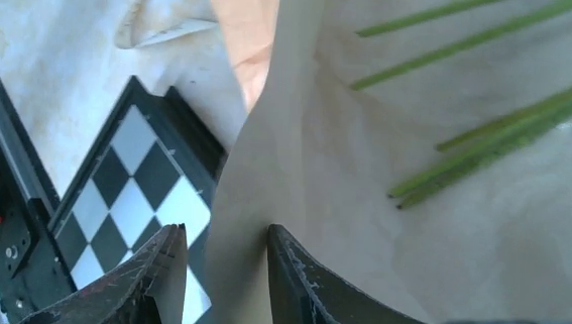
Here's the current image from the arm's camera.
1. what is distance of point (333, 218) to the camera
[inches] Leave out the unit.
9.8
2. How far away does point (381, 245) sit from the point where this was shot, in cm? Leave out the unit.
23.7
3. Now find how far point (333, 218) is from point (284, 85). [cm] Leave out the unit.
11.0
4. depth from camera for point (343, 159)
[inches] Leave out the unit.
9.8
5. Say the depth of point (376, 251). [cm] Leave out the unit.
23.8
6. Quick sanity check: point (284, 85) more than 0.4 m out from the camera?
no
